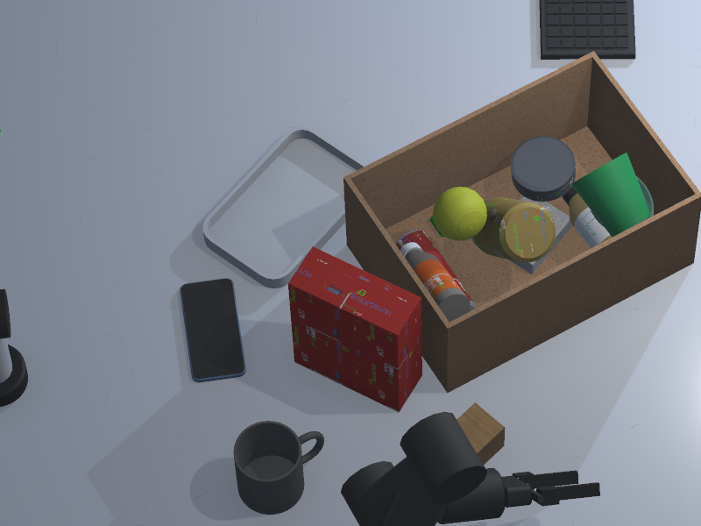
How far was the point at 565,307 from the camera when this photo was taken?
13.548 feet

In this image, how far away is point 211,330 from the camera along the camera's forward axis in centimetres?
419.0

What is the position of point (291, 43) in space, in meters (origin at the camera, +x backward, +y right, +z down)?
(-4.427, -0.082, -0.304)

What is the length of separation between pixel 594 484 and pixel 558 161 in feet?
1.70

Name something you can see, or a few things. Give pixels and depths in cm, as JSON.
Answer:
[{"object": "cup", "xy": [613, 195], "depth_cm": 409.0}, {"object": "mug", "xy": [272, 465], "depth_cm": 409.1}]

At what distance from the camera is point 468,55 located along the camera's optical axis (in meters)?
4.41

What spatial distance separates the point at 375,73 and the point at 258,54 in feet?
0.54

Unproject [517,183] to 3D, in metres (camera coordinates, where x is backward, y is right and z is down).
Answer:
(-4.216, 0.220, -0.104)

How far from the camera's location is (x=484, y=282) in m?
4.22

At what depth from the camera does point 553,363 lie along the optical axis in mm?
4161

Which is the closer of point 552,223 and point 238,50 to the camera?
point 552,223

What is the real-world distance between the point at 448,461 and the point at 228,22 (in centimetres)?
103.2

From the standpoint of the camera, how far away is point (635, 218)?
13.437 feet

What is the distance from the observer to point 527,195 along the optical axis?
13.838 feet

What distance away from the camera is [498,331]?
4080 mm

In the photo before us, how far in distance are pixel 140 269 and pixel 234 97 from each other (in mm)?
296

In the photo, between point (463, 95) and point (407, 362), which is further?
point (463, 95)
